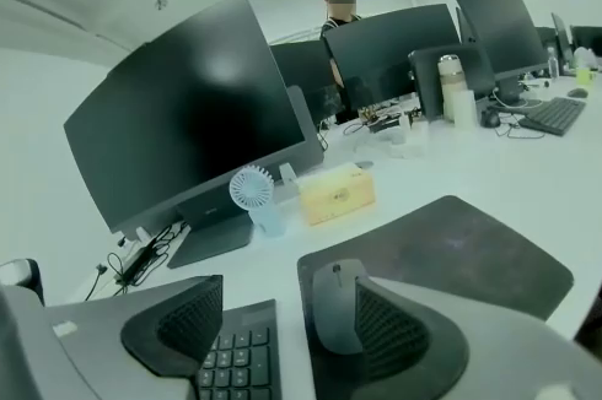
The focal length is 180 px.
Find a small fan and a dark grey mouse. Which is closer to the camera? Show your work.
Small fan: pixel (252, 183), depth ≈ 28.8 cm
Dark grey mouse: pixel (331, 285), depth ≈ 16.9 cm
Depths: 16.9 < 28.8
Answer: dark grey mouse
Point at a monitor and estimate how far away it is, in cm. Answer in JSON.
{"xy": [370, 49], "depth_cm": 60.0}
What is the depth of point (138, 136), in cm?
30.3
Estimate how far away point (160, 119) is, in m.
0.297
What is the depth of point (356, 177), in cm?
28.7
